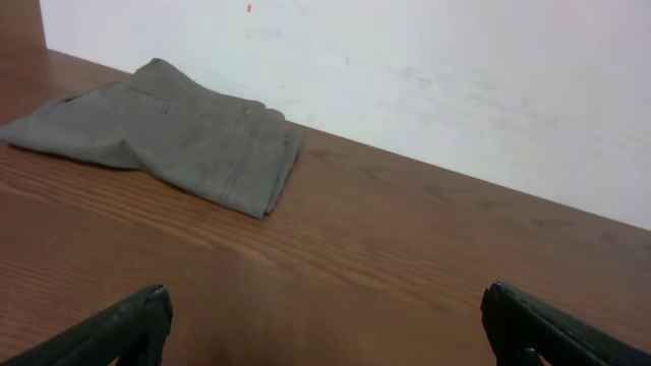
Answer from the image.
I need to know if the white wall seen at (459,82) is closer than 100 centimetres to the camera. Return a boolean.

true

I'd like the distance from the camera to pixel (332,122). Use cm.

Roughly 60.1 centimetres.

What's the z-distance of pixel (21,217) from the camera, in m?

Around 0.286 metres.

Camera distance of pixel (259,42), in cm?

Somewhere near 54.3 centimetres.

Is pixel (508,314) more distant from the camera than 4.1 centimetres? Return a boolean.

true

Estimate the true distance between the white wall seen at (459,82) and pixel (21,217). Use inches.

Straight line: 22.9 inches.

